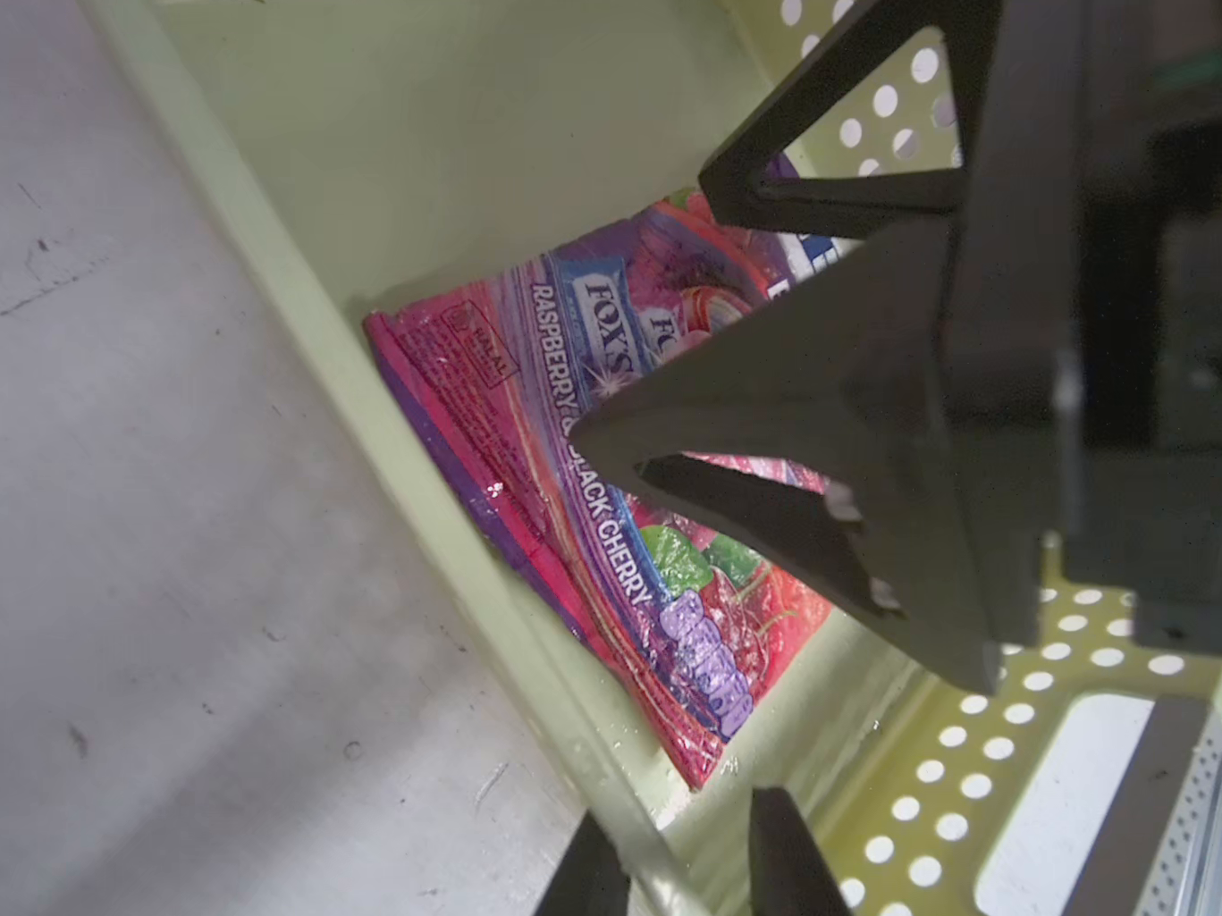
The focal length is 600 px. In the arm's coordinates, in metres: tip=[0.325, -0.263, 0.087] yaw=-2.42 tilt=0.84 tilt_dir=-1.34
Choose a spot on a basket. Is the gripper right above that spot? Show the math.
Basket: at (434, 79)
Where the gripper would land: (637, 788)
Gap right in the picture ≈ -0.038 m
Gap up in the picture ≈ 0.164 m
Picture right, in the arm's axes = (cos(yaw), sin(yaw)) = (cos(-2.42), sin(-2.42)) = (-0.751, -0.661)
Picture up, in the arm's axes = (-sin(yaw), cos(yaw)) = (0.661, -0.751)
Move = gap right × picture right + gap up × picture up = -0.038 × (-0.751, -0.661) + 0.164 × (0.661, -0.751) = (0.137, -0.098) m
Target = tip + move = (0.325, -0.263) + (0.137, -0.098) = (0.462, -0.361) m
Length of the move = √(0.137² + (-0.098)²) = 0.168 m
Lined up (within 0.02 m)? 0.168 ≥ 0.02, so no
